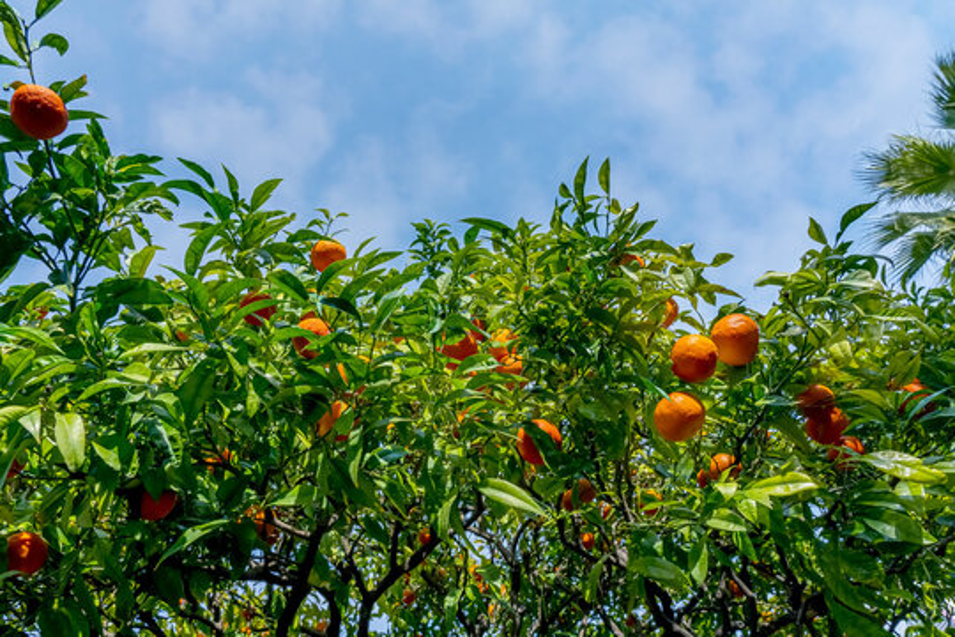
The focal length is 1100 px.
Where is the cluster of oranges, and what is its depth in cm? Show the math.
Location: (701, 368)
Edges: (660, 436), (741, 315)
Apparent span = sqrt((741 - 660)^2 + (436 - 315)^2) = 146 px
Physical span: about 18.2 cm
Depth = focal length * physical span / apparent span = 1100 * 18.2 / 146 = 137.1 cm
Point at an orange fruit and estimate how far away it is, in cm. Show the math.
Location: (38, 112)
Edges: (13, 94), (64, 130)
Apparent span = sqrt((64 - 13)^2 + (130 - 94)^2) = 62 px
Physical span: about 8.0 cm
Depth = focal length * physical span / apparent span = 1100 * 8.0 / 62 = 141.9 cm
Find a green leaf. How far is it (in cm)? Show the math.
Location: (902, 466)
Edges: (858, 457), (945, 480)
Apparent span = sqrt((945 - 858)^2 + (480 - 457)^2) = 90 px
Physical span: about 10.0 cm
Depth = focal length * physical span / apparent span = 1100 * 10.0 / 90 = 122.2 cm
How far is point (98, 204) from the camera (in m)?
1.453
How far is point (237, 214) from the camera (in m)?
1.524
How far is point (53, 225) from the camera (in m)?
1.445
